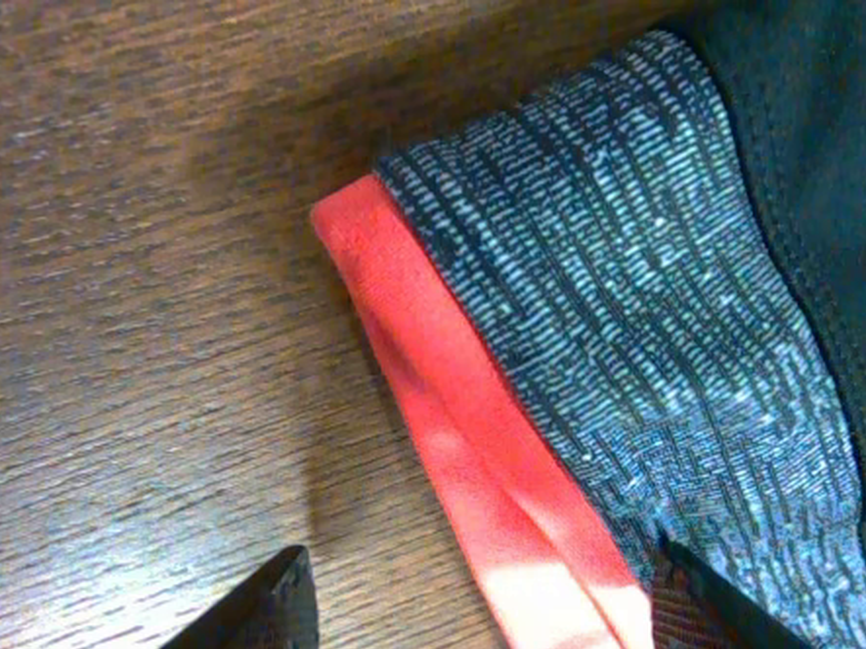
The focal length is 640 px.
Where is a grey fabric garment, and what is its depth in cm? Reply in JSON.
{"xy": [575, 206], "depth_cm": 7.5}
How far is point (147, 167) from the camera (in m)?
0.080
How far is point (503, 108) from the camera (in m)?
0.085
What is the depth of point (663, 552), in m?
0.089
